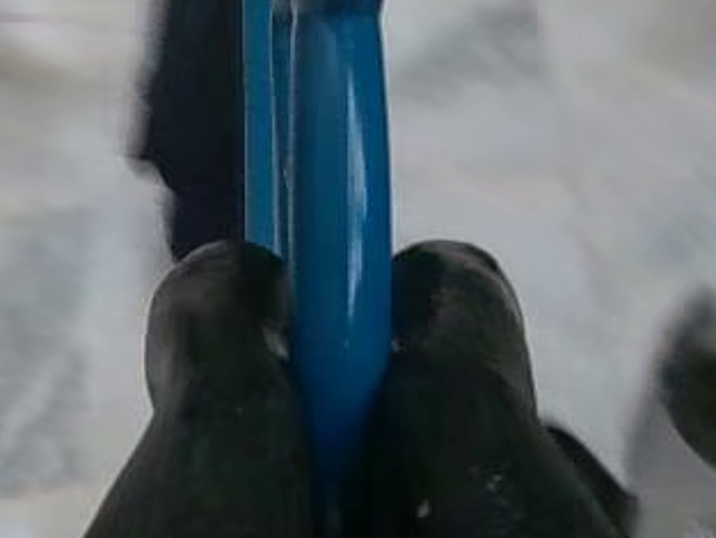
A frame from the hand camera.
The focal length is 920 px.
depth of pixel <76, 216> It's about 77.3 cm away.
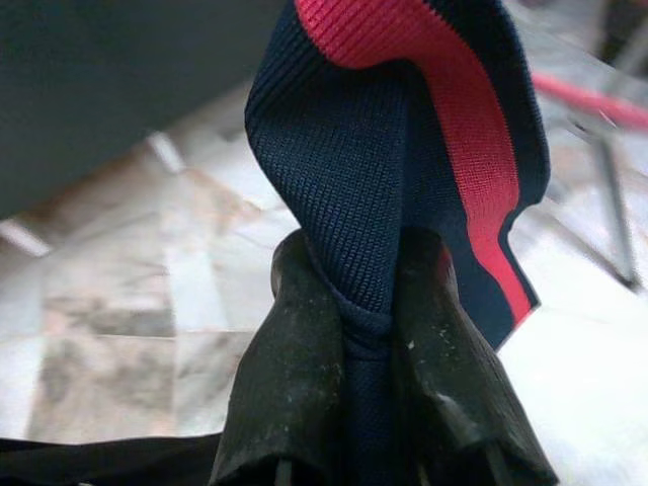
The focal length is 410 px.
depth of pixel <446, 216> It's about 10.1 cm away.
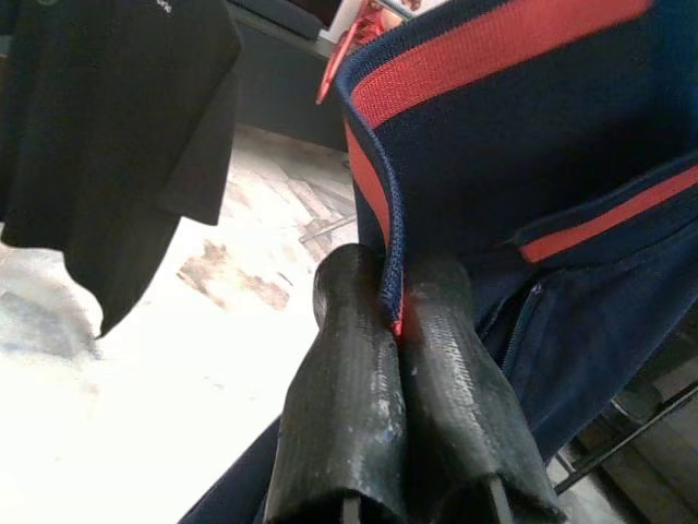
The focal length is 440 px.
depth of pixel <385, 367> It's about 6.0 cm away.
